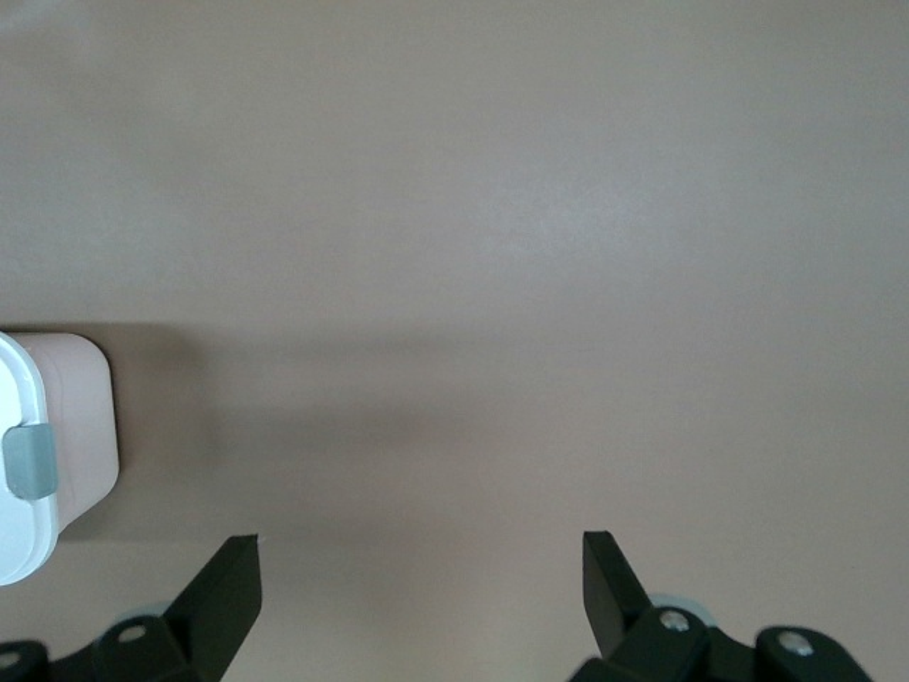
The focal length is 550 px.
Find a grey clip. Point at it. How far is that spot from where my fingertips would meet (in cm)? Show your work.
Where the fingertips would meet: pixel (421, 543), depth ≈ 16.4 cm
Grey clip: pixel (30, 453), depth ≈ 46.9 cm
Ahead = object depth - fingertip depth = 46.9 - 16.4 = 30.5 cm
Right of the fingertips ≈ -35.7 cm
Down from the fingertips ≈ 3.6 cm
Total distance = sqrt(ahead^2 + right^2 + down^2) = sqrt(30.5^2 + (-35.7)^2 + 3.6^2) = 47.1 cm
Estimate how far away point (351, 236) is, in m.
0.586
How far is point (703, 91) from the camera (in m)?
0.550
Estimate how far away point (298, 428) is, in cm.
61.9
